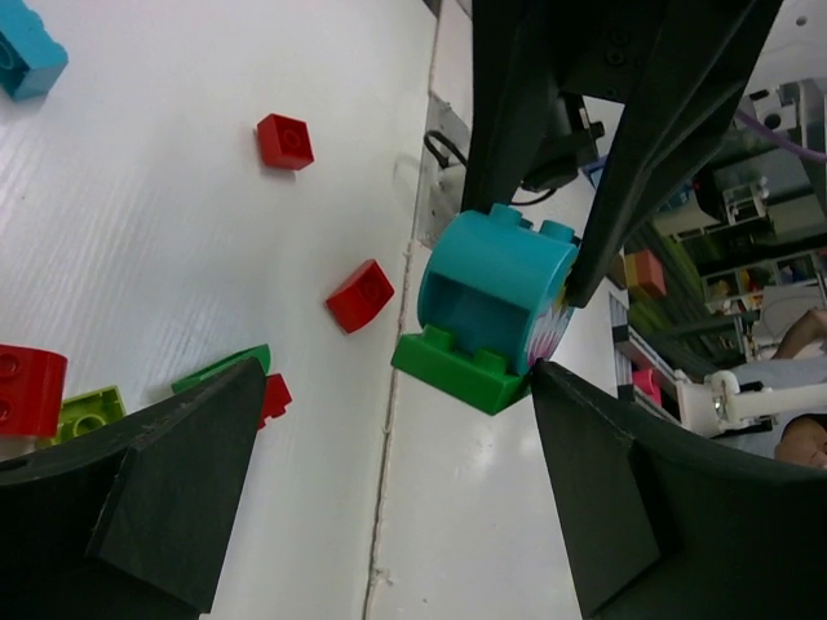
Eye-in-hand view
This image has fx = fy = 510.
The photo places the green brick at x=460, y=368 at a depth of five inches.
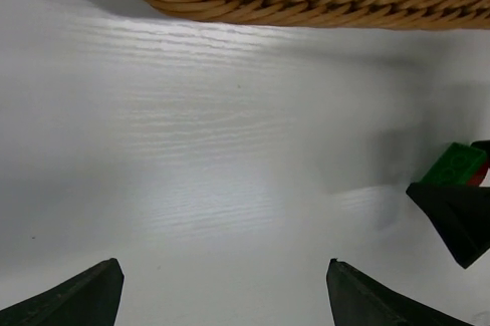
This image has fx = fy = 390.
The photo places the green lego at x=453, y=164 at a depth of fourteen inches.
